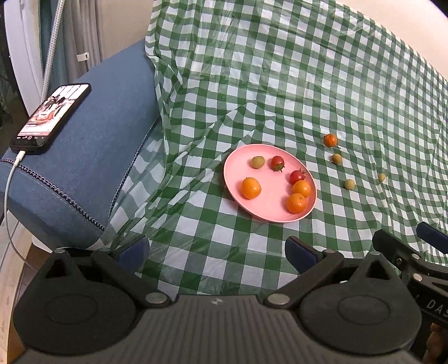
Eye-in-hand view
Question: If I flick the blue cushion at (x=87, y=161) sideways toward whichever left-or-right border of the image is closest, does it go left or right?
Answer: Left

Question: If an object sitting exactly at the photo's centre swapped places with the yellow-green fruit at (x=349, y=185), which way would that object move, right or left?
Answer: Right

Question: If the orange at (x=251, y=188) were knocked directly away from the yellow-green fruit at (x=349, y=185), would it slide toward the left or right edge of the picture?
Answer: Left

Question: If this photo were printed on thin paper and viewed through the back against a light, would the orange at (x=251, y=188) appear to the left or right of the phone at (x=50, y=116)?
Answer: Left

